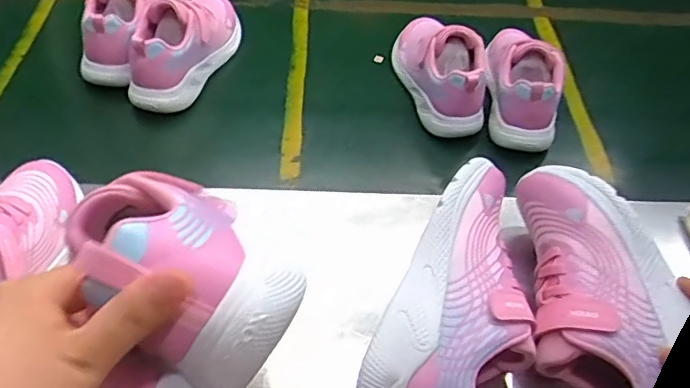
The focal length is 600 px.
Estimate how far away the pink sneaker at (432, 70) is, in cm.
72.6
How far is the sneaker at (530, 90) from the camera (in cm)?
71.7
